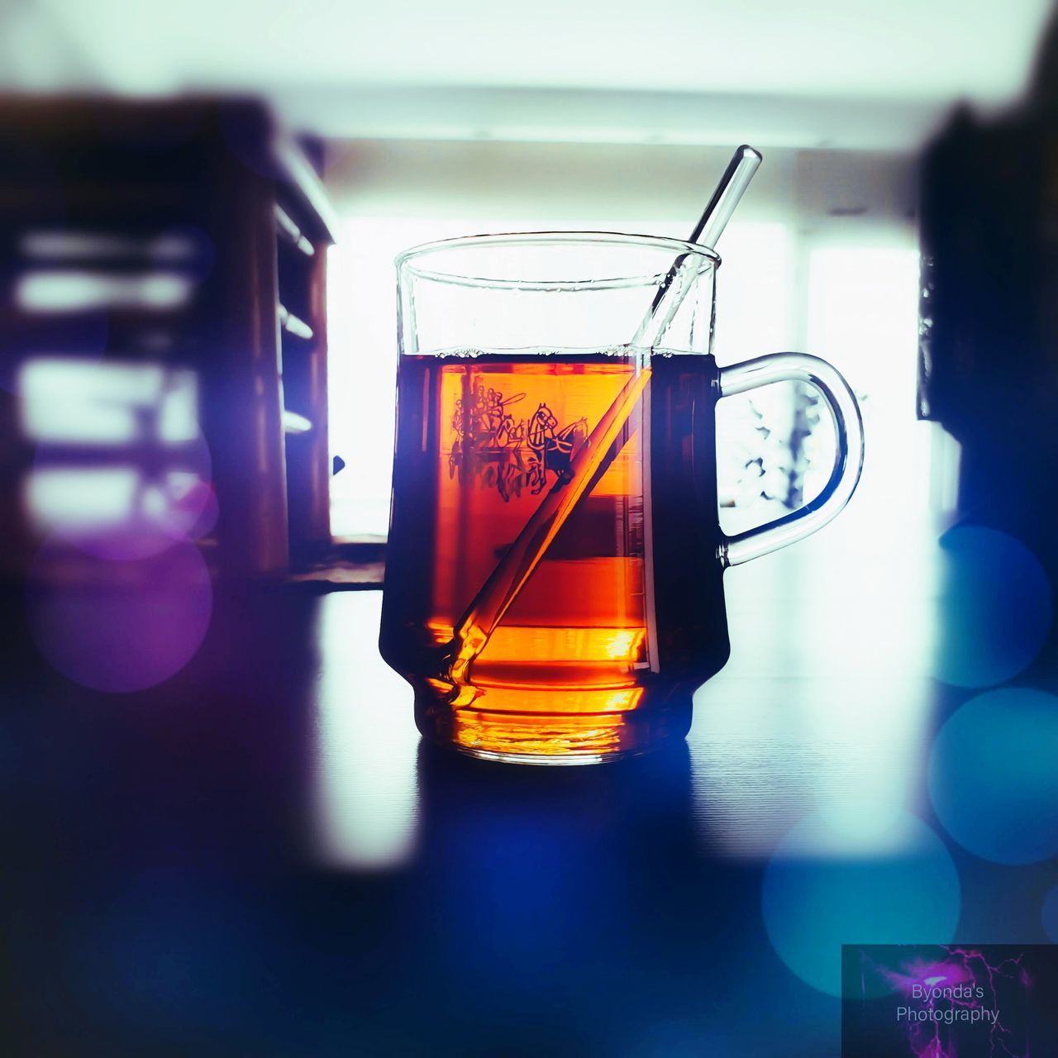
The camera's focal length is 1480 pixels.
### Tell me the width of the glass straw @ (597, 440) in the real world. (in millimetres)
6 millimetres

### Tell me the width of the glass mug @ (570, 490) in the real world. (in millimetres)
92 millimetres

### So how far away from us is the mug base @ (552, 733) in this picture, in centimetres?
30.1 centimetres

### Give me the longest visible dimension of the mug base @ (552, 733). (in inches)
2.2 inches

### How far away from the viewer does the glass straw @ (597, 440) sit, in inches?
12.0 inches

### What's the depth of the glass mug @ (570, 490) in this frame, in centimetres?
30.2 centimetres

